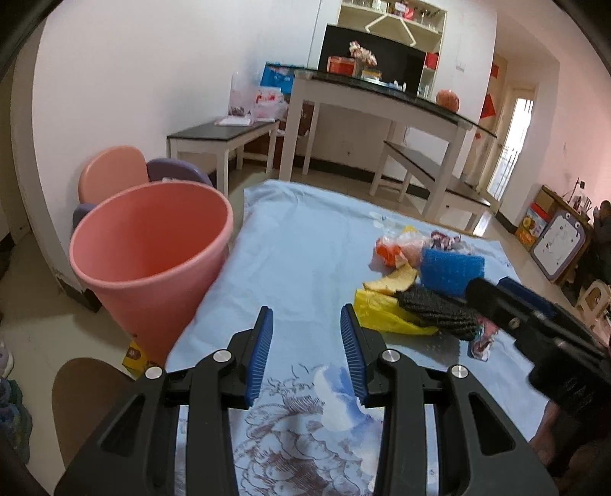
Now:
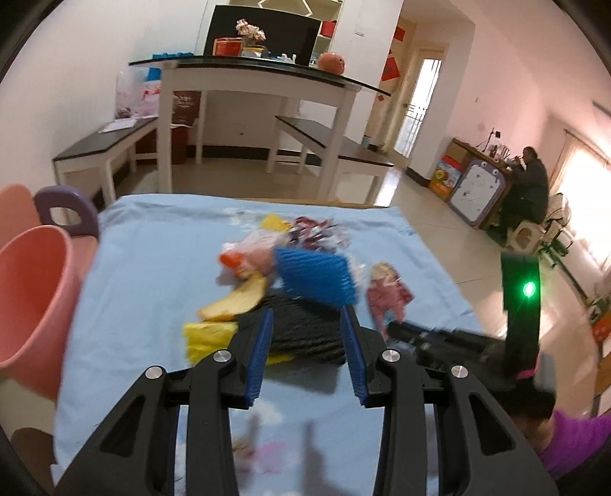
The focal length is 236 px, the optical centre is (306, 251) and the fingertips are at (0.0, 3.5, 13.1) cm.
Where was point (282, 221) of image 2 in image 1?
[418, 231]
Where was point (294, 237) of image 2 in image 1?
[436, 243]
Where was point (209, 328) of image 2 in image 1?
[375, 296]
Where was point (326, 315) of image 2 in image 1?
[459, 304]
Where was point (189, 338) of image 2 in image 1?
[358, 301]
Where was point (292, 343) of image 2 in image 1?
[443, 315]
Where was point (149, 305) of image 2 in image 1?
[308, 272]
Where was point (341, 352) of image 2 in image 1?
[472, 329]
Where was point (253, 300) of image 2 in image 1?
[404, 285]
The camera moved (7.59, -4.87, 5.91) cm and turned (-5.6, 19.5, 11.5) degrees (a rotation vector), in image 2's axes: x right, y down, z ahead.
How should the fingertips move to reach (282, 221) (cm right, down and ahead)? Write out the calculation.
Same point in image 1: (418, 231)
Lens distortion: too large to triangulate
Estimated depth ≈ 33.7 cm
Right of the camera = (x − centre x) × depth / focal length = (282 − 306) × 33.7 / 236 = -3.4 cm
Down from the camera = (y − centre y) × depth / focal length = (221 − 251) × 33.7 / 236 = -4.3 cm
From the fingertips = (right, down, depth) − fingertips = (-3.4, -4.3, 33.7) − (0.0, 3.5, 13.1) = (-3.4, -7.8, 20.6) cm
Between the fingers? no
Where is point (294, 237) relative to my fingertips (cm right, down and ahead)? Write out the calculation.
Same point in image 1: (436, 243)
Lens distortion: too large to triangulate
Estimated depth ≈ 26.0 cm
Right of the camera = (x − centre x) × depth / focal length = (294 − 306) × 26.0 / 236 = -1.3 cm
Down from the camera = (y − centre y) × depth / focal length = (237 − 251) × 26.0 / 236 = -1.5 cm
From the fingertips = (right, down, depth) − fingertips = (-1.3, -1.5, 26.0) − (0.0, 3.5, 13.1) = (-1.3, -5.0, 12.9) cm
Between the fingers? no
